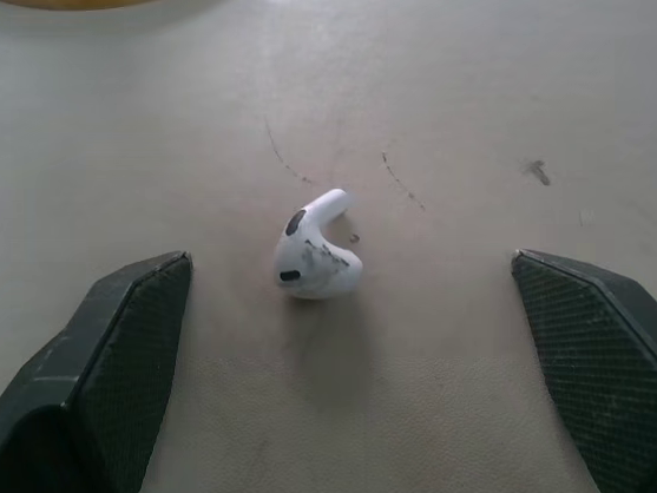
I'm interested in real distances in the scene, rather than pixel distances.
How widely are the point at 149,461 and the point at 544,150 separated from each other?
119 millimetres

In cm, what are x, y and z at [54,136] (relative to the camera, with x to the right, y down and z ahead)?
(-7.6, -3.1, 12.6)

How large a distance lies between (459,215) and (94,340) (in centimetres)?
8.3

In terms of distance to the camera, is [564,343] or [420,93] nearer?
[564,343]

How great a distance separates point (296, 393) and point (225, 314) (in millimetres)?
22

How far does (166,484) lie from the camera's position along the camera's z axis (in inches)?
3.00

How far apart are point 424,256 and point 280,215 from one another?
0.04 meters

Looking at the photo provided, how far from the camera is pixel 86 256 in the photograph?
102 millimetres

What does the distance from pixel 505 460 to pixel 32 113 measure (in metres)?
0.15

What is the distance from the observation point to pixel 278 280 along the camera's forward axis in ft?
0.31

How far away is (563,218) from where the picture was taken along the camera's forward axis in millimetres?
112

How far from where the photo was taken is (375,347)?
0.09 meters

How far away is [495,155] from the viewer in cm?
12.5

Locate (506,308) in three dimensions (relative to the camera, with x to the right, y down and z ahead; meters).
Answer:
(0.037, 0.013, 0.098)

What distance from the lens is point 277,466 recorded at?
3.10 inches

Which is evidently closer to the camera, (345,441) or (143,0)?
(345,441)

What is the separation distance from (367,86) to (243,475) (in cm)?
11.1

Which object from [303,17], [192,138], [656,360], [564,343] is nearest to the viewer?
[656,360]

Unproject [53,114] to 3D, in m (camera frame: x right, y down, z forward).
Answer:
(-0.080, -0.038, 0.131)

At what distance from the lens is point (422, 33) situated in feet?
0.53

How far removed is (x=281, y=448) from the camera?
0.264 feet

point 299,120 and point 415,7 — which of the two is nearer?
point 299,120

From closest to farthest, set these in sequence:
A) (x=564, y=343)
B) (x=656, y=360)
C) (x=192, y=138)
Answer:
(x=656, y=360), (x=564, y=343), (x=192, y=138)
